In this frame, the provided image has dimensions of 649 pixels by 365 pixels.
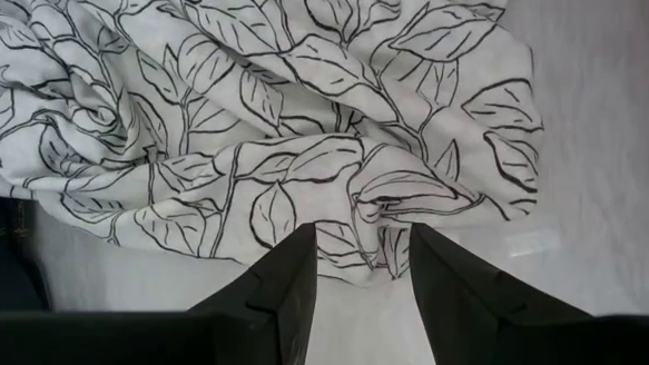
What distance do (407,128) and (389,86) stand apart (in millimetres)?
27

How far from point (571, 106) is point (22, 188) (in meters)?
0.344

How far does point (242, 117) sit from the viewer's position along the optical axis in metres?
0.224

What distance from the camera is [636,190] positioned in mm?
210

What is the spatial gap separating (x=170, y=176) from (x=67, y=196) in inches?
2.77

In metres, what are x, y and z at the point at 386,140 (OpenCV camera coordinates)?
(0.036, -0.024, 0.211)

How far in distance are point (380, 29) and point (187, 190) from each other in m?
0.152

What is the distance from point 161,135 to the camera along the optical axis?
0.767 ft

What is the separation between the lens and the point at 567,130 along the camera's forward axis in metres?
0.210

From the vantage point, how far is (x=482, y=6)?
0.208 meters

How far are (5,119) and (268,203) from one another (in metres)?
0.188

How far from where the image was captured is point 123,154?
0.228 m

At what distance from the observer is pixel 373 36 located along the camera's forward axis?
0.703 ft

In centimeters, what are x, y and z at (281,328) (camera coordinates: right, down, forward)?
(-0.8, 2.6, 6.3)

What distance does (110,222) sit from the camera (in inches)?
9.02

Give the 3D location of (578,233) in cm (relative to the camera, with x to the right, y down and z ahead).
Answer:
(15.3, 3.1, 21.5)

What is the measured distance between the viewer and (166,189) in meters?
0.226

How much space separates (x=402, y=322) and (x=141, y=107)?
8.60 inches
